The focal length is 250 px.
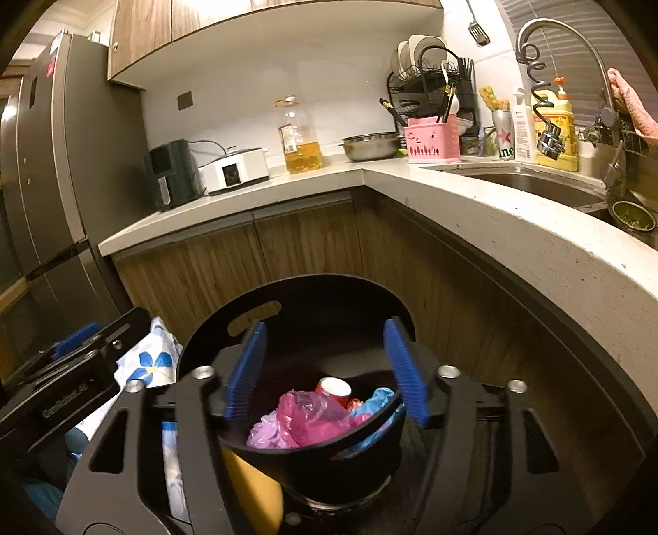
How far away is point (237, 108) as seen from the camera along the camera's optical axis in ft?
3.309

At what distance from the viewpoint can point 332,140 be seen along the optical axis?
1126 mm

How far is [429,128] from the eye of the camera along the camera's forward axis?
1.781ft

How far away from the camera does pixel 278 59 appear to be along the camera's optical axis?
0.924 m

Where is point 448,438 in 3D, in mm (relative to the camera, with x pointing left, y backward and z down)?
(-32, -48, 46)

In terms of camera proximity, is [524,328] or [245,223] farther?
[245,223]

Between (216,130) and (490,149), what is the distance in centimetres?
122.6

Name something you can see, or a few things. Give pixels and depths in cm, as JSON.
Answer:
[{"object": "round black plastic bin", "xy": [313, 461], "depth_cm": 12.3}, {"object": "pale l-shaped stone countertop", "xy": [411, 181], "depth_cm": 34.0}]

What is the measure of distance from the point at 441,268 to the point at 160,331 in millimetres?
516

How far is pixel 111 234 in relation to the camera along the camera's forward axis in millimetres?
723

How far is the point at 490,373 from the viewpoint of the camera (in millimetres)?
245

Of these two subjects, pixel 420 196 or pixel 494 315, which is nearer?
pixel 494 315

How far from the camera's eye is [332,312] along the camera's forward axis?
1.052ft

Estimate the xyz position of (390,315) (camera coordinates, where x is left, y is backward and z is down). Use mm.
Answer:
(-67, -247, 54)

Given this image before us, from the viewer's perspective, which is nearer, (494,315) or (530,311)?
(530,311)

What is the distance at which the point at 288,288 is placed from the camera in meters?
0.314

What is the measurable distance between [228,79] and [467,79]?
3.595 ft

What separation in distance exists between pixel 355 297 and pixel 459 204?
0.157m
